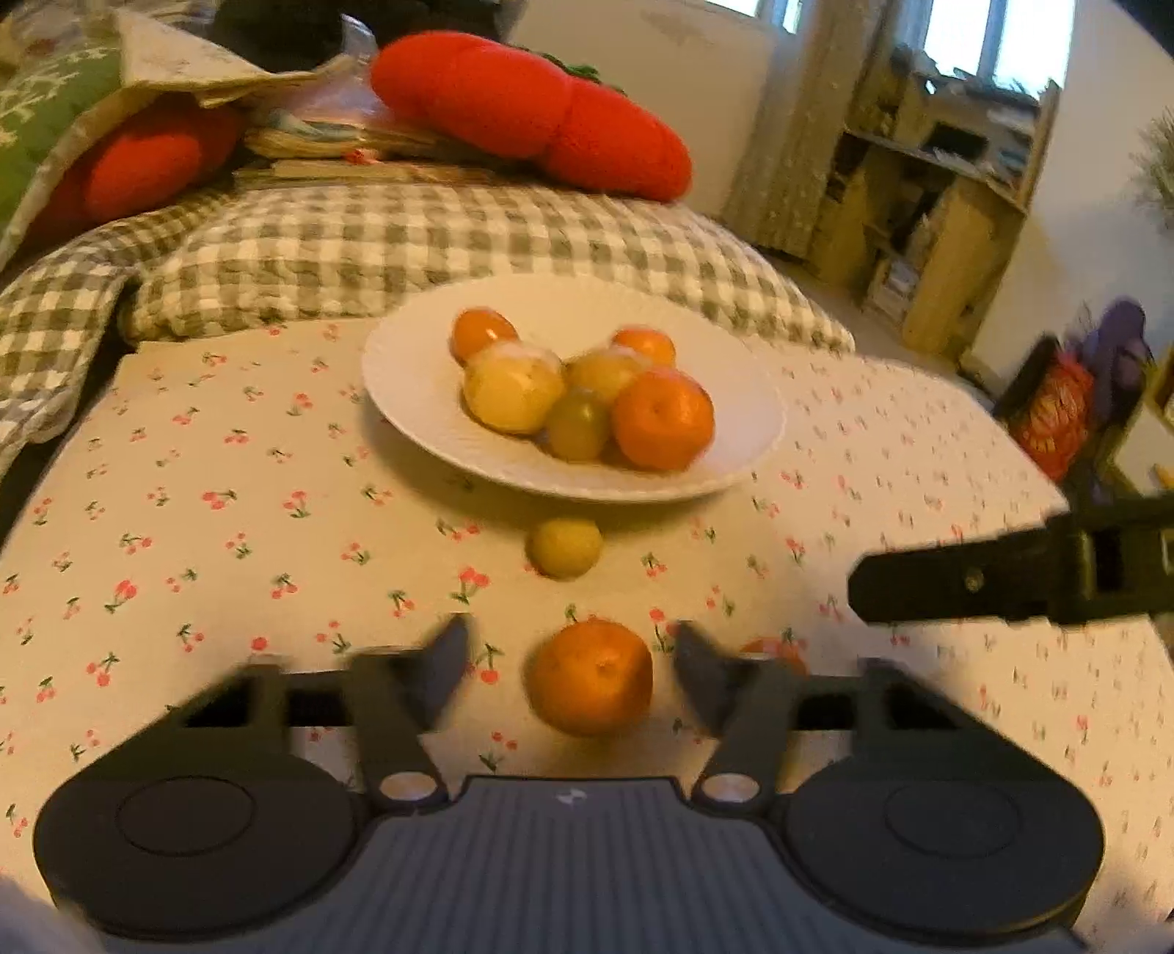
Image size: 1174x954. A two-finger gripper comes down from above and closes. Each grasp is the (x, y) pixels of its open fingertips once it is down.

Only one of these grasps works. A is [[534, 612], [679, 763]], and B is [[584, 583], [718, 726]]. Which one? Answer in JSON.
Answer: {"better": "A", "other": "misses"}

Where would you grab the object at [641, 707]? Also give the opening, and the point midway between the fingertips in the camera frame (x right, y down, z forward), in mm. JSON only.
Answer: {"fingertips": [[529, 623], [641, 782]], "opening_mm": 69, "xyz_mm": [4, 65, 173]}

